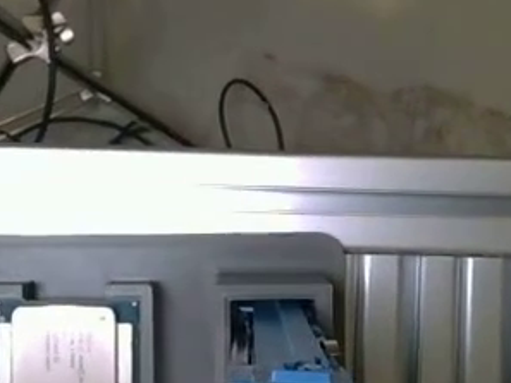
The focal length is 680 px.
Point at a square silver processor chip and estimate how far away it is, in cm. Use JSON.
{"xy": [66, 356], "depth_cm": 23.9}
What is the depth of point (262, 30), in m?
1.107
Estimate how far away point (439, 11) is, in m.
1.108
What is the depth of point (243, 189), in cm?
26.2
